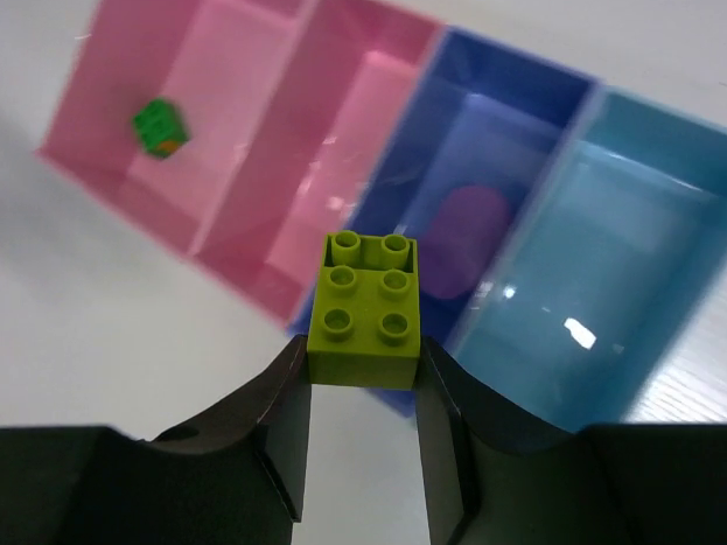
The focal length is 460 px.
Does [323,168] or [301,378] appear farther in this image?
[323,168]

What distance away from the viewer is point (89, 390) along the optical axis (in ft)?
1.24

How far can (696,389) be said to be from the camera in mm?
227

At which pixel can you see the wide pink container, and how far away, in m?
[119,74], 0.325 m

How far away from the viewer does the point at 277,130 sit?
262mm

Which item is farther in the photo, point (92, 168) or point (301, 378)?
point (92, 168)

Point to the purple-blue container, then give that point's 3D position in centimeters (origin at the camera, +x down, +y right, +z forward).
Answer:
[504,120], at (-8.7, 8.1, 26.3)

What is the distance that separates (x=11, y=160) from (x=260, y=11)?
11.08 inches

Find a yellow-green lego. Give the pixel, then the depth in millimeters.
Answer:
(370, 307), 133 millimeters

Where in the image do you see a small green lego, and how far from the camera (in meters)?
(160, 126), 0.336 meters

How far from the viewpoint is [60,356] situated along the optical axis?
1.282 feet

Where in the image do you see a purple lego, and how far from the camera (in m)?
(463, 243), 0.238 m

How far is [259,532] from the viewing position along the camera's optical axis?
70mm

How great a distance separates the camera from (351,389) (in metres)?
0.29

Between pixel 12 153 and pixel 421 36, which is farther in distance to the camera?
pixel 12 153

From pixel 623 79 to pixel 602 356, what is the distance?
0.15 m

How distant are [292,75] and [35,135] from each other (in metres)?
0.30

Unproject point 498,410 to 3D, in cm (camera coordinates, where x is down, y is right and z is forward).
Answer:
(2.5, 2.5, 8.4)

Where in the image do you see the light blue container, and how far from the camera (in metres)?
[621,214], 0.239 metres

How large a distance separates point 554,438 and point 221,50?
0.36 meters

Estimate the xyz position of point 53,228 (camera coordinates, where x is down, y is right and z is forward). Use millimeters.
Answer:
(-38, -270, 401)

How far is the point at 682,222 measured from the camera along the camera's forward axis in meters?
0.23

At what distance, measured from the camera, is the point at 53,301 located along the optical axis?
397 millimetres
